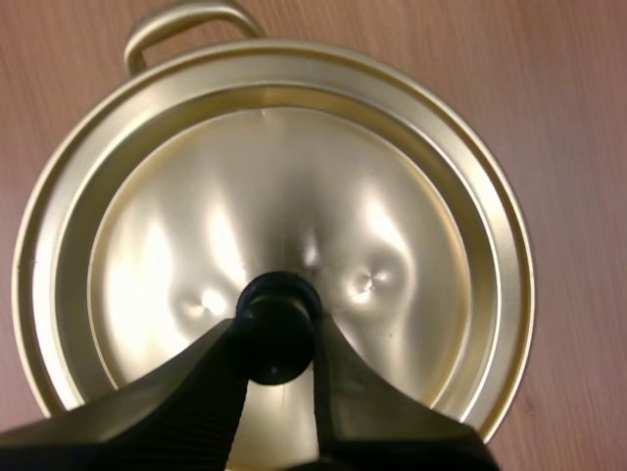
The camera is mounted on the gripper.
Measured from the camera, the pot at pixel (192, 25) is 8.5 inches away.
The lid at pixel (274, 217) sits 5.7 inches from the camera.
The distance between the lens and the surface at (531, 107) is 8.6 inches.
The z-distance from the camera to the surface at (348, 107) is 5.3 inches.
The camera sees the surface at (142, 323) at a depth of 5.8 inches.
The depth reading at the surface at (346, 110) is 5.4 inches.
